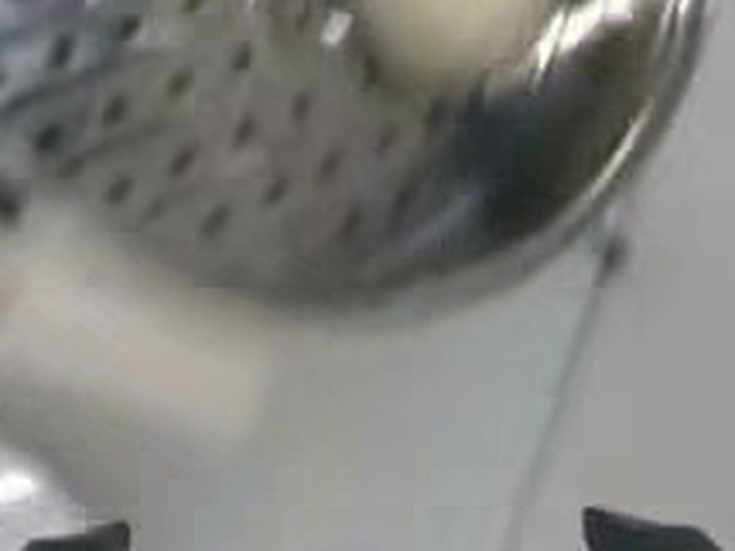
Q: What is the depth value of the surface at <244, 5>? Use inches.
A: The camera is 14.9 inches from the surface at <244, 5>.
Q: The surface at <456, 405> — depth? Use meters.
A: Its depth is about 0.607 meters.
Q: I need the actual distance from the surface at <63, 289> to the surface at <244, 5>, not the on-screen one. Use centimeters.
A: The distance is about 13.3 centimeters.
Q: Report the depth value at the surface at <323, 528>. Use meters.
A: The camera is 0.564 meters from the surface at <323, 528>.
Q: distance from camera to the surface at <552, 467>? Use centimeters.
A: I'd say 64.0 centimeters.
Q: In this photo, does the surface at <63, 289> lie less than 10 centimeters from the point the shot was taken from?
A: nope
